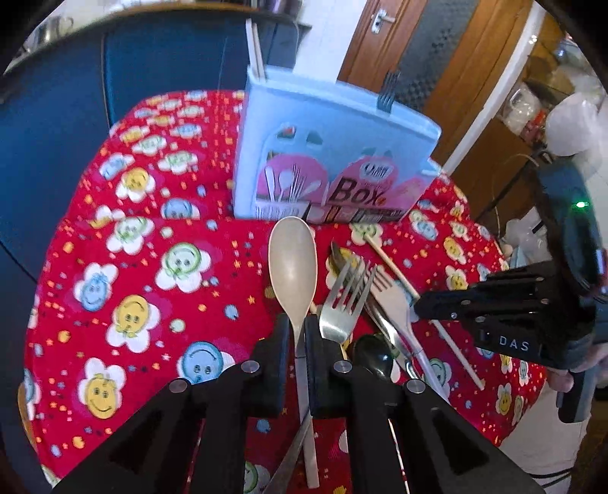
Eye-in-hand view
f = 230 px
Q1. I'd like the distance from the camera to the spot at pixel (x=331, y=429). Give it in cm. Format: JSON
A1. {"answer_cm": 11.6}

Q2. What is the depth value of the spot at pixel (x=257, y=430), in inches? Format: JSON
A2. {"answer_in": 4.2}

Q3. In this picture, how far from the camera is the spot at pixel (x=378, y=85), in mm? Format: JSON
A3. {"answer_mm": 1042}

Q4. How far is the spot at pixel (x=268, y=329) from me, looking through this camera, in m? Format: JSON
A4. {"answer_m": 0.144}

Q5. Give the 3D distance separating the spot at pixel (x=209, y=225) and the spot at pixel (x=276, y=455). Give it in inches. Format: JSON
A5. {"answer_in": 6.6}

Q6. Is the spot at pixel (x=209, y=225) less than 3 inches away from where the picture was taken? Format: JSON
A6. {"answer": false}

